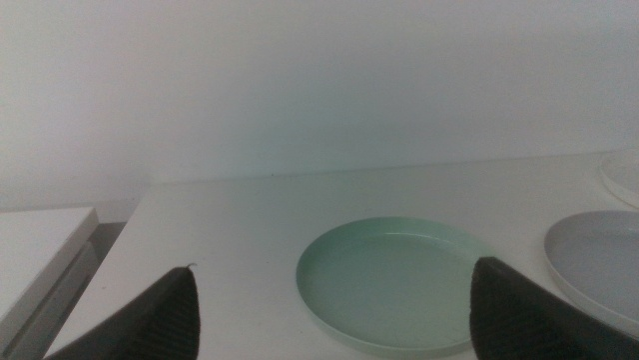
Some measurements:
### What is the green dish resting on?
The green dish is on a white table or similar flat surface.

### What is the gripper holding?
The gripper does not appear to be holding anything.

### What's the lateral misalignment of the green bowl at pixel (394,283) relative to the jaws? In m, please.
Right 0.065 meters.

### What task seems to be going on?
Possibly handling or sorting dishes

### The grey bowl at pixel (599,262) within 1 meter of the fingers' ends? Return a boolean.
True

